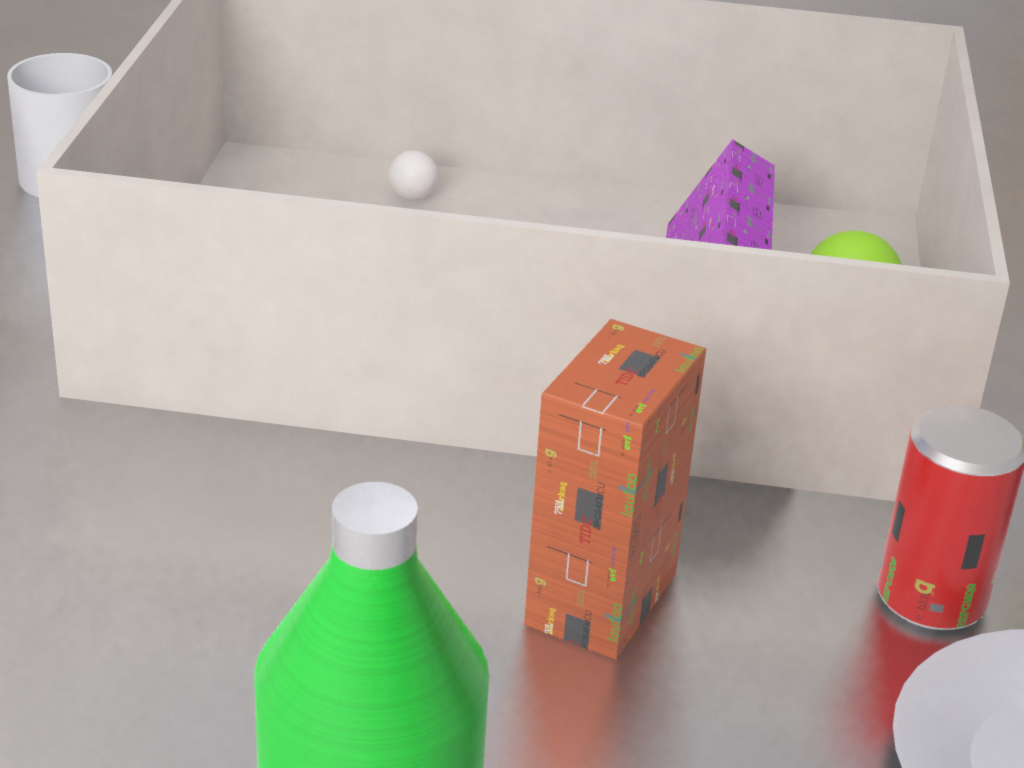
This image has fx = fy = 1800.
In three-dimensional space, how far apart are the box located at (611,485) and the can located at (951,516)? Give it in meters.
0.20
In three-dimensional space, how far apart are the ball located at (413,175) and the spot at (31,569)? Give it in meters.
0.51
In three-dimensional space, how far apart are the spot at (300,111) and the spot at (869,7)? Give it in meters.
0.68
